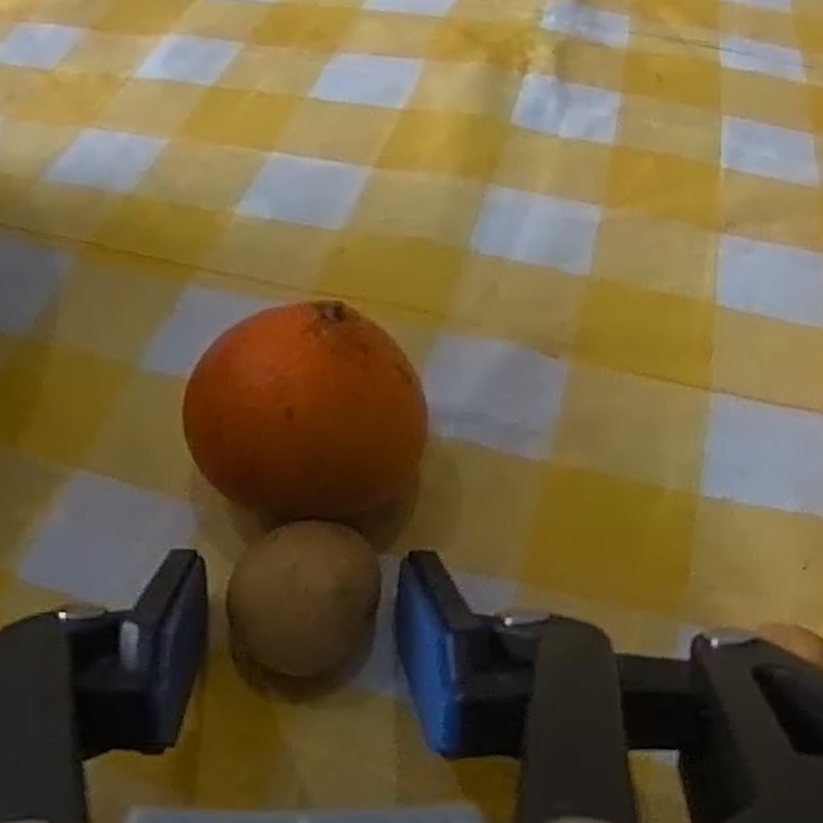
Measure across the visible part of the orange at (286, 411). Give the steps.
Real size ≈ 4.4 cm
Edge pixels: (183, 411), (427, 411)
Size in pixels = 427 - 183 = 244 px
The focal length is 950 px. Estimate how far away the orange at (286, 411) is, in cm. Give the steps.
Depth = focal length × real size / size in pixels = 950 × 4.4 / 244 = 17.1 cm
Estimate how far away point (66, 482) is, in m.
0.192
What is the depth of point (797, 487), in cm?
17.4
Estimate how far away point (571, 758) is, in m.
0.069
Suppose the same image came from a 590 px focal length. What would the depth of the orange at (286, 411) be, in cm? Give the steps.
Depth = focal length × real size / size in pixels = 590 × 4.4 / 244 = 10.6 cm
